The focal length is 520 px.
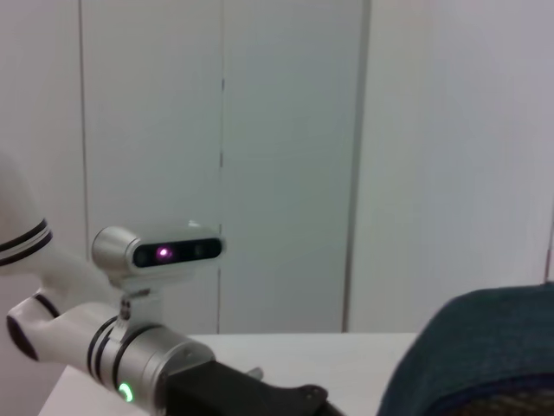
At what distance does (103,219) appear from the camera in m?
1.379

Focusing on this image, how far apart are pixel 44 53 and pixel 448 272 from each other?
1.075m

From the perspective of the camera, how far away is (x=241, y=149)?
132.2 centimetres

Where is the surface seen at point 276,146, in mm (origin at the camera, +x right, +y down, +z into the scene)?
(-16, -160, 1321)

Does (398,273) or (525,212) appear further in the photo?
(398,273)

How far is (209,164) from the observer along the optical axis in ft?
4.367

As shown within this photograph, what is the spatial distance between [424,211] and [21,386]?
138.1 centimetres

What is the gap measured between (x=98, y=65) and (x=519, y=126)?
98.4cm

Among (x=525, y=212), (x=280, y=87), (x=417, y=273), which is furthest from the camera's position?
(x=280, y=87)

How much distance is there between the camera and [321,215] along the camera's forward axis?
1.371 m

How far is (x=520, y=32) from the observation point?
2.173 feet

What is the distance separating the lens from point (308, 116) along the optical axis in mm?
1302

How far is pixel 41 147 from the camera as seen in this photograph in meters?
1.360

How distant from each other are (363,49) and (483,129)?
22.59 inches

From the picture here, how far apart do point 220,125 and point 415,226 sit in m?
0.570

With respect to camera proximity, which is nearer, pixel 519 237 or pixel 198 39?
pixel 519 237

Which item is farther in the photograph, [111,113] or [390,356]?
[111,113]

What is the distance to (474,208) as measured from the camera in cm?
78.3

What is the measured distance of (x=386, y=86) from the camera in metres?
1.100

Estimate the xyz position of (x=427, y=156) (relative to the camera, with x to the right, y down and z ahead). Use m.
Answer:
(0.255, -0.095, 0.928)

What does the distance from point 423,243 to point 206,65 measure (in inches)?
26.60

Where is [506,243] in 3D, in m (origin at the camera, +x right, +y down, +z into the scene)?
(0.300, 0.044, 0.708)

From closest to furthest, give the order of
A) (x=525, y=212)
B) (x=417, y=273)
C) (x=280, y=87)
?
1. (x=525, y=212)
2. (x=417, y=273)
3. (x=280, y=87)
